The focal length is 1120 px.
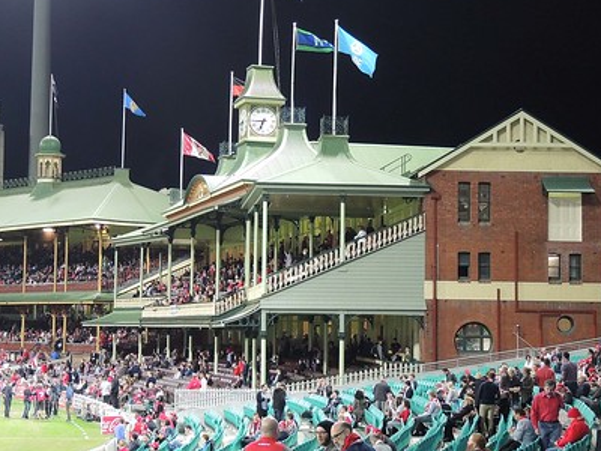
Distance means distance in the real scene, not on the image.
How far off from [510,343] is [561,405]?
1034 inches

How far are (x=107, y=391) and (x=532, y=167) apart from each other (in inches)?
729

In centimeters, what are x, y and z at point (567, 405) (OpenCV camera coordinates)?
(500, 337, 2114)

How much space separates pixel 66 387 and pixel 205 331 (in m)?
10.9

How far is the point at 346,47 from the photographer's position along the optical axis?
1710 inches

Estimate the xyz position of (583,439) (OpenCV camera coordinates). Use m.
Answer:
(3.93, 2.97, 15.65)

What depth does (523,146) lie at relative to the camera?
43.1 m

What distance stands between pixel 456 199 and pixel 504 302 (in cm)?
437

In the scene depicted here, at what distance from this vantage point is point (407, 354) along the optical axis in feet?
146

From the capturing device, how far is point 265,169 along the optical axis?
4936cm

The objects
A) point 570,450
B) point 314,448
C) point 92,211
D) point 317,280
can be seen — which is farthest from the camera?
point 92,211

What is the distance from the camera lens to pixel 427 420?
22416mm

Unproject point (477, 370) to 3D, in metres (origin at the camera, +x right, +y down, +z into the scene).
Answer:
(5.88, 4.84, 37.52)

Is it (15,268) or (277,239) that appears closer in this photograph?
(277,239)

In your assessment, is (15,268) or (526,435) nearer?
(526,435)

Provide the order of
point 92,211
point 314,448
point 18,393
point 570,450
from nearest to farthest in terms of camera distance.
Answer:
point 570,450
point 314,448
point 18,393
point 92,211

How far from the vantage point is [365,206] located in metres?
47.5

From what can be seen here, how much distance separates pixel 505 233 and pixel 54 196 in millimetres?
41922

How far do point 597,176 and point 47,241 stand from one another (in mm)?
43321

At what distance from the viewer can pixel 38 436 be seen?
38116 millimetres

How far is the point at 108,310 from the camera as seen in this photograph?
67355mm

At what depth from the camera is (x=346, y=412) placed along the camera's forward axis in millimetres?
21154

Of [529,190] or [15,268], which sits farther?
[15,268]
